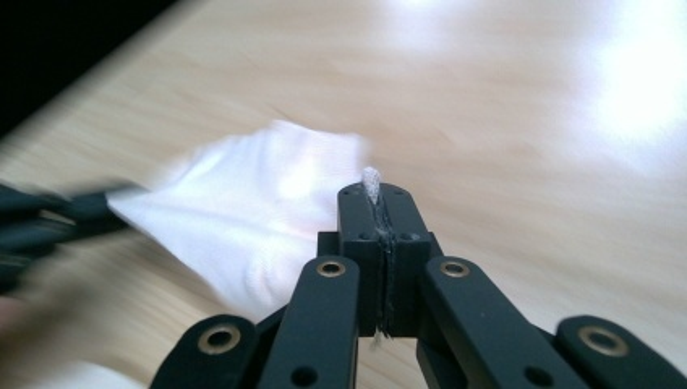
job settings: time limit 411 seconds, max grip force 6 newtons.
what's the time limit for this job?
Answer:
the time limit is 411 seconds.
From the camera, how far is the surface at (493,99)? Measure in centimeters.
Answer:
22.0 cm
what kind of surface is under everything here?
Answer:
a light wood-grain tabletop
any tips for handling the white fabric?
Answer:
grip it gently by an edge or corner and move slowly so it doesn't bunch up or slip.
The cloth near (268,209) closer than the surface at (132,112)? Yes or no?
Answer:
yes
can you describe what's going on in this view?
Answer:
a black gripper with closed jaws is in the foreground, with a small bit of pale material poking out at its tip. behind it, a piece of white fabric is blurred and seems to be held at the left by another dark tool. it's all above a light wood-grain surface with bright glare at the upper right.
